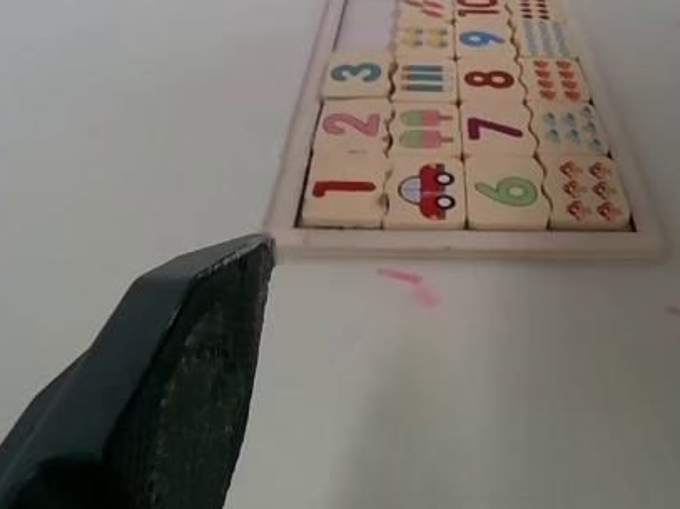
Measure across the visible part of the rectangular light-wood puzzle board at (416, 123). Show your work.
Actual size ≈ 13.0 cm
Edges: (293, 123), (619, 123)
Size in the image = 619 - 293 = 326 px
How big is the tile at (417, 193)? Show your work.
Actual size ≈ 2.7 cm
Edges: (386, 193), (465, 193)
Size in the image = 465 - 386 = 79 px
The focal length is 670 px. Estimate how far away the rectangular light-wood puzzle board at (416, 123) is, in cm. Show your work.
Distance from the camera = focal length × actual size / size in the image = 670 × 13.0 / 326 = 26.7 cm
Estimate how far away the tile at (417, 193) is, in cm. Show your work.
Distance from the camera = focal length × actual size / size in the image = 670 × 2.7 / 79 = 22.9 cm
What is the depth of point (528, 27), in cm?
32.4
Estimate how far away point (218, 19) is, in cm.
32.8
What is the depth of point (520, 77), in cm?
28.8
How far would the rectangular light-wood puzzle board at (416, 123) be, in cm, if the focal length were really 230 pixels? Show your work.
Distance from the camera = focal length × actual size / size in the image = 230 × 13.0 / 326 = 9.2 cm
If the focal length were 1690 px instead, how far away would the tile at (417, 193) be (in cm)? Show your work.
Distance from the camera = focal length × actual size / size in the image = 1690 × 2.7 / 79 = 57.8 cm
